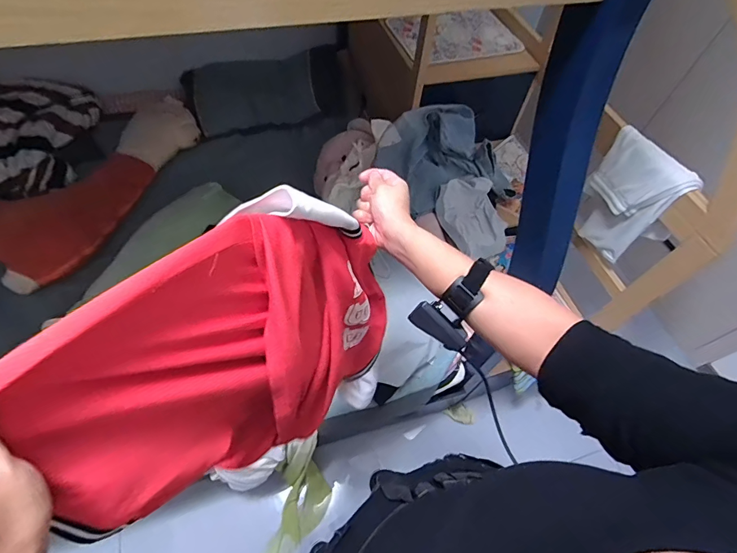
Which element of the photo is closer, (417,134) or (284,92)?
(417,134)

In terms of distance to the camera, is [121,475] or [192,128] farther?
[192,128]

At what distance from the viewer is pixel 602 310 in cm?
178.2

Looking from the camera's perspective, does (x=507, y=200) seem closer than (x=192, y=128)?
Yes

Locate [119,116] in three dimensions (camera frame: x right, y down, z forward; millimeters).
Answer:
(-960, -617, 1517)

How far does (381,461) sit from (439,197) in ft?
2.979

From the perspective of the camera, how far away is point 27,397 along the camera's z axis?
0.726 ft

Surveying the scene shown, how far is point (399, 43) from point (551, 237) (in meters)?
0.806

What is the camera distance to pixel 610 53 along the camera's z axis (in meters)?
0.543

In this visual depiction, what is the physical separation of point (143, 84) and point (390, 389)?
1.555 meters

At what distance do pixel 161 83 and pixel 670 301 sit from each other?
2233 millimetres

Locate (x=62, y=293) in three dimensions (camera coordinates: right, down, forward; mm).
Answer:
(-946, 52, 1219)

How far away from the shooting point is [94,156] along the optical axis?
1428 millimetres

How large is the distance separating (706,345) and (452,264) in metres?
1.723

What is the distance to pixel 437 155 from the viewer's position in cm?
121.1

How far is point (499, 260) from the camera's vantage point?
4.202ft

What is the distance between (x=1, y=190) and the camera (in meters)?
1.262

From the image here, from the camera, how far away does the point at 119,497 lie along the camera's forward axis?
0.289m

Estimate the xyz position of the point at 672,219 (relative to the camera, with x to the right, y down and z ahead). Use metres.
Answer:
(0.723, -0.135, 0.935)

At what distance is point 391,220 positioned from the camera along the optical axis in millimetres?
464

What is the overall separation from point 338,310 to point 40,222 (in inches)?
50.00

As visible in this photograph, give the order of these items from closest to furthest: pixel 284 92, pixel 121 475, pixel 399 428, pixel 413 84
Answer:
1. pixel 121 475
2. pixel 413 84
3. pixel 399 428
4. pixel 284 92

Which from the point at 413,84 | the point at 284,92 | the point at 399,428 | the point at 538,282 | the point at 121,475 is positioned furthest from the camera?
the point at 284,92
